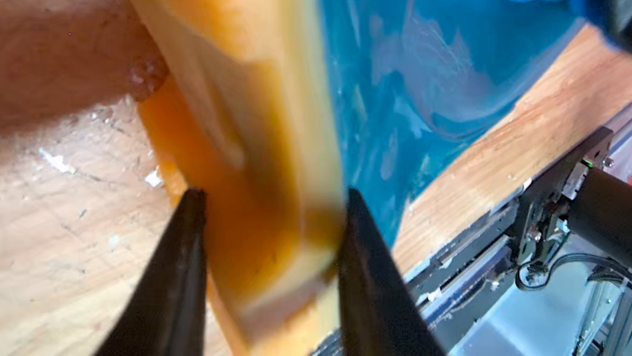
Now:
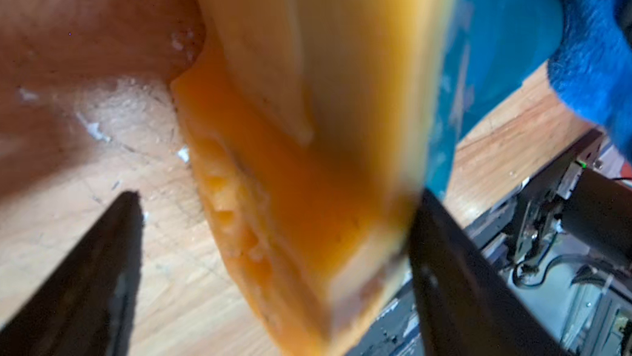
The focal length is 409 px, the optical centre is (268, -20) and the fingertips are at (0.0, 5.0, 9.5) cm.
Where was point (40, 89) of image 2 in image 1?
[2, 129]
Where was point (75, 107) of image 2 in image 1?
[38, 143]
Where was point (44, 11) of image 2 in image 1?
[0, 58]
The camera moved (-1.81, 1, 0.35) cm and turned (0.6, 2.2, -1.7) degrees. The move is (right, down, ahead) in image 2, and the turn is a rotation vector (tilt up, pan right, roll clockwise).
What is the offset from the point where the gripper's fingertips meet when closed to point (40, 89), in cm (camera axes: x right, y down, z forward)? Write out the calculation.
Match in image 1: (2, 129)
Lens distortion: small
Without the rotation = (2, 129) rotated by (-0.6, -2.2, 1.7) degrees = (-27, 129)
Parallax in x = -27 - 40 = -67 px
Pixels from centre = -27 - 268 = -295 px
Depth = (focal length · move right - pixels from centre · move ahead) / parallax = (409 · (-1.81) - (-295) · 0.35) / (-67) = (-740.29 - (-103.25)) / (-67) = -637.04 / (-67) = 9.5 cm
Right of the camera = (x - centre x) · depth / focal length = (40 - 268) · 9.5 / 409 = -5.3 cm
Down from the camera = (y - centre y) · depth / focal length = (89 - (-20)) · 9.5 / 409 = 2.5 cm
From the fingertips = (right, down, depth) - fingertips = (-5.3, 2.5, 9.5) - (0.0, 5.0, 9.5) = (-5.3, -2.5, 0.0) cm
Is that point where the fingertips would close? no
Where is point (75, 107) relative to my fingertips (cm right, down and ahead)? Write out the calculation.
Match in image 1: (38, 143)
Lens distortion: small
Without the rotation = (38, 143) rotated by (-0.6, -2.2, 1.7) degrees = (11, 144)
Parallax in x = 11 - 75 = -64 px
Pixels from centre = 11 - 268 = -257 px
Depth = (focal length · move right - pixels from centre · move ahead) / parallax = (409 · (-1.81) - (-257) · 0.35) / (-64) = (-740.29 - (-89.95)) / (-64) = -650.34 / (-64) = 10.2 cm
Right of the camera ≈ -4.8 cm
Down from the camera ≈ 3.0 cm
From the fingertips = (right, down, depth) - fingertips = (-4.8, 3.0, 10.2) - (0.0, 5.0, 9.5) = (-4.8, -2.0, 0.7) cm
Is that point where the fingertips would close? no
